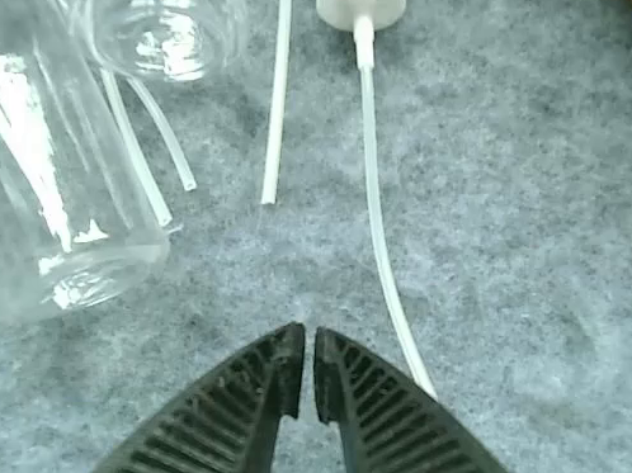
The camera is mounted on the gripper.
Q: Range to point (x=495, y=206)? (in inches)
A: Roughly 5.7 in from the viewpoint.
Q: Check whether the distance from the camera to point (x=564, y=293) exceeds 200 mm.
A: Nope
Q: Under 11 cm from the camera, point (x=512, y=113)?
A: Nope
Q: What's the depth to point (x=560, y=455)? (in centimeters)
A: 13.2 cm.
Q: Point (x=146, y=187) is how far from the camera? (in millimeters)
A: Approximately 156 mm.
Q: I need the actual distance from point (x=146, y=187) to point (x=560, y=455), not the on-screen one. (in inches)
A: Estimated: 4.9 in.
